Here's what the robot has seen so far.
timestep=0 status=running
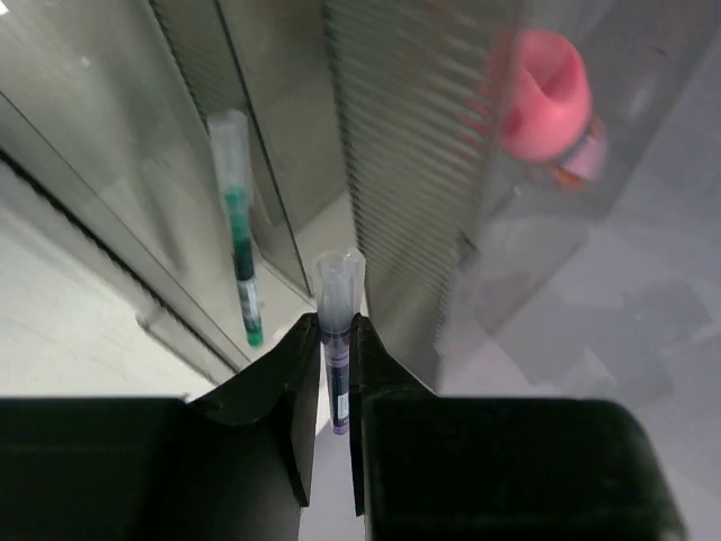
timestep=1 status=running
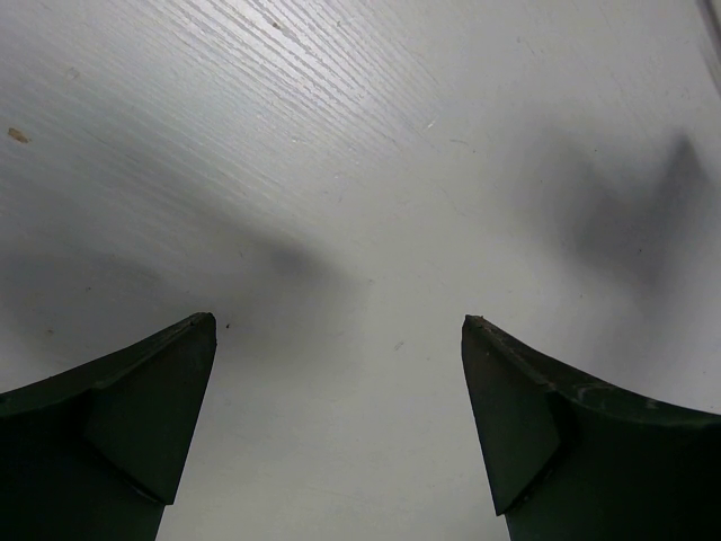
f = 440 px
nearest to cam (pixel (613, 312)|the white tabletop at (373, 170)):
The white tabletop at (373, 170).
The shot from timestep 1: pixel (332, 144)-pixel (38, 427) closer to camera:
Pixel (38, 427).
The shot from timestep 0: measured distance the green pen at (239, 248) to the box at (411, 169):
95 millimeters.
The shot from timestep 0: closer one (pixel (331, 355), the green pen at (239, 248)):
Pixel (331, 355).
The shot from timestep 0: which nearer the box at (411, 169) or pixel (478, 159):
Pixel (478, 159).
